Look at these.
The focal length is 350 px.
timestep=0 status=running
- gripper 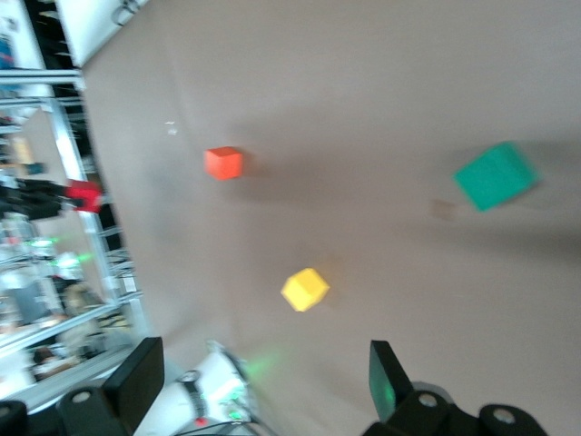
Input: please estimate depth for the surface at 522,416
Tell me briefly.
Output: The camera is 9.5 cm from the surface at 522,416.
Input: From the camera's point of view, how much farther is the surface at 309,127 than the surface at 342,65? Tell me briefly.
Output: The gap is 7.7 cm.
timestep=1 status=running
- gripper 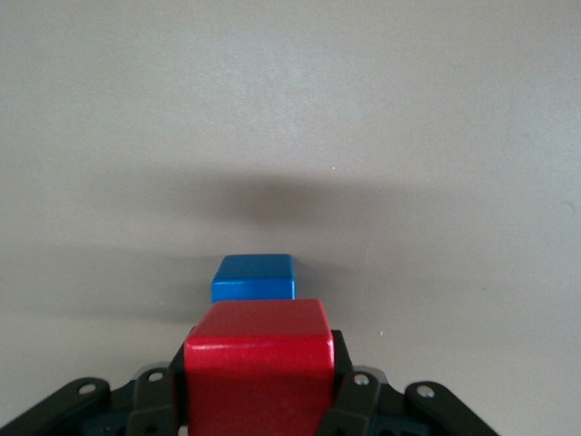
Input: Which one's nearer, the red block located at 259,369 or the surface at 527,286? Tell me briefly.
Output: Closer: the red block located at 259,369
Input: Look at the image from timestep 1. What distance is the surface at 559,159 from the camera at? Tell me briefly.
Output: 24.6 cm from the camera.
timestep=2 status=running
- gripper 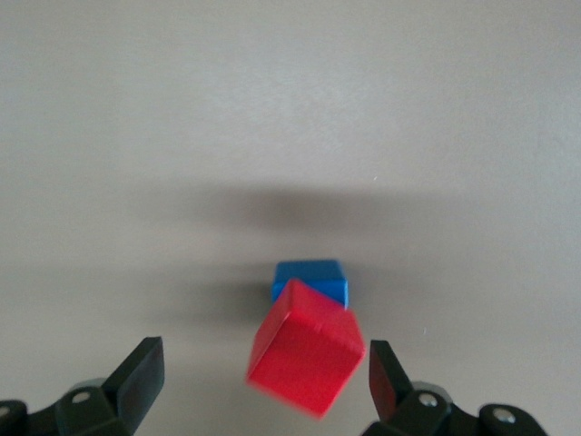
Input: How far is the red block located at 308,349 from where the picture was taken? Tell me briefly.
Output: Its depth is about 18.0 cm.
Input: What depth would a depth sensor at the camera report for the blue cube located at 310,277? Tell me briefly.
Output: Maybe 24.0 cm.
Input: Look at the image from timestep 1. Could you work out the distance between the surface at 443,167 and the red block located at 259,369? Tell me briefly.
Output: Estimated: 19.4 cm.
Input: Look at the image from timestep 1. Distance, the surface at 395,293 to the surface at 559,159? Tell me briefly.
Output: About 15.0 cm, straight-line.
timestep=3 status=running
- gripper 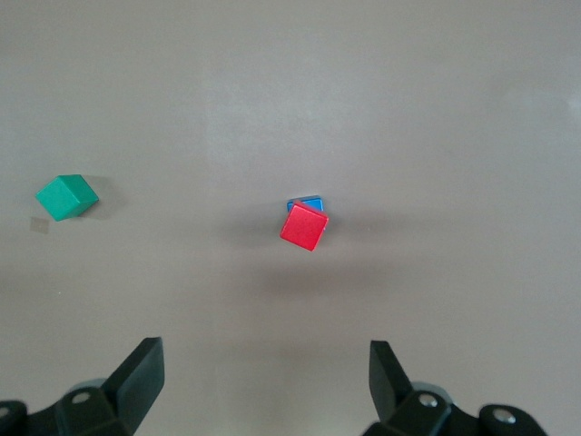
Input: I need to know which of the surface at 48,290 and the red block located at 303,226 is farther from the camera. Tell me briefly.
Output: The more distant is the surface at 48,290.
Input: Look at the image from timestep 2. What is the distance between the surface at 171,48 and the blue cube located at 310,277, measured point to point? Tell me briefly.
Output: I'd say 18.9 cm.
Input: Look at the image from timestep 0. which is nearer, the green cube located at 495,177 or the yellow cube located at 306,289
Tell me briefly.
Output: The green cube sits closer.
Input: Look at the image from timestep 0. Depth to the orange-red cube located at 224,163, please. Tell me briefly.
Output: Close to 69.6 cm.
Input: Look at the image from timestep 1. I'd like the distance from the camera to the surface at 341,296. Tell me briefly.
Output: Its depth is about 26.2 cm.
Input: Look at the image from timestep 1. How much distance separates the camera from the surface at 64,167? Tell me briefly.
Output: 23.4 cm.
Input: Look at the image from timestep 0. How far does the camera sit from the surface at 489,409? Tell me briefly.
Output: Somewhere near 10.0 cm.
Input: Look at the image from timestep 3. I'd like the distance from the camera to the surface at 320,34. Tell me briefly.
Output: 50.5 cm.
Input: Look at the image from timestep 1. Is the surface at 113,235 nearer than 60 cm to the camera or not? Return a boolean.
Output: true
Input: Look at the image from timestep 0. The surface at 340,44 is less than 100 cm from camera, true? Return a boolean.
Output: true
